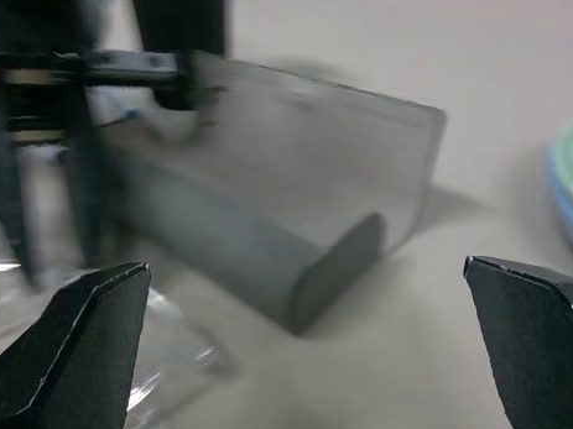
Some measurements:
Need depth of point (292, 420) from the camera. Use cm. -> 13.0
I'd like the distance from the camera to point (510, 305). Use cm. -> 8.7
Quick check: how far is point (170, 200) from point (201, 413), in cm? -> 7.8
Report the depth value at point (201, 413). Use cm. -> 13.1
